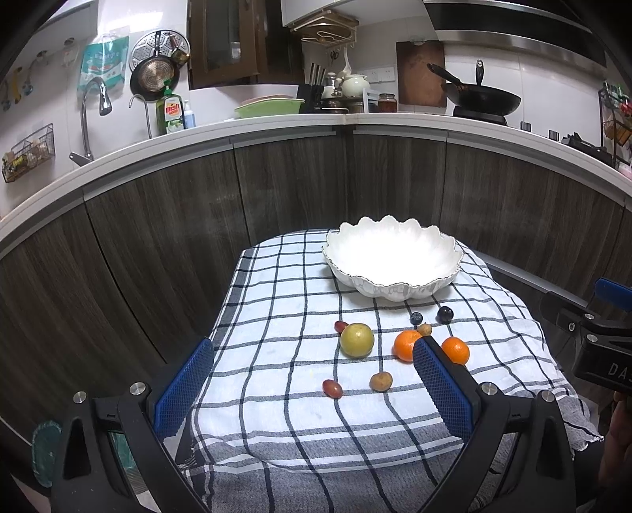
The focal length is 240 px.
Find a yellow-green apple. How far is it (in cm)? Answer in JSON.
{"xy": [357, 340], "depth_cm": 31.0}
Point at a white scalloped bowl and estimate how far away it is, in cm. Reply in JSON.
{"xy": [392, 258], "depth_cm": 53.2}
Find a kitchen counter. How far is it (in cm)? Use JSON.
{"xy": [276, 122], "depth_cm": 57.8}
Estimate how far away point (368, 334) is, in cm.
31.6
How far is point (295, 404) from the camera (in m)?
0.268
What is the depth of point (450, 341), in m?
0.280
